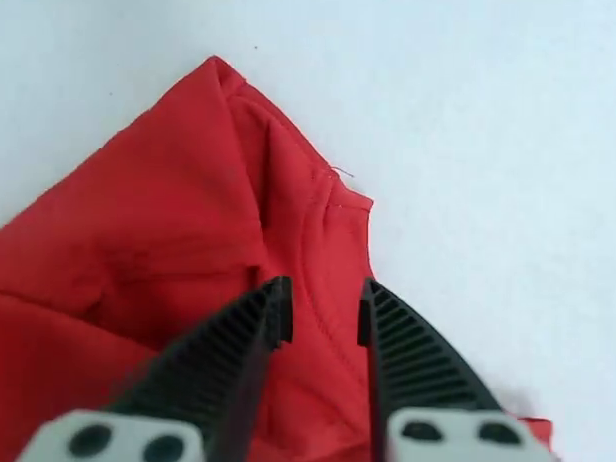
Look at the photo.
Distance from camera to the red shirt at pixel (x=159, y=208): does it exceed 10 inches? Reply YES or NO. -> NO
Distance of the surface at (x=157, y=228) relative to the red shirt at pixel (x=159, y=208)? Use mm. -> 8 millimeters
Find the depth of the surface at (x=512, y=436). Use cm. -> 7.6 centimeters
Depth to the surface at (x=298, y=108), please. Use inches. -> 7.0 inches
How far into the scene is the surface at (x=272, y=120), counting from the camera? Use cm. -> 16.6 centimeters
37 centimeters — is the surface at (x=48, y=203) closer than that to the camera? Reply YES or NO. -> YES
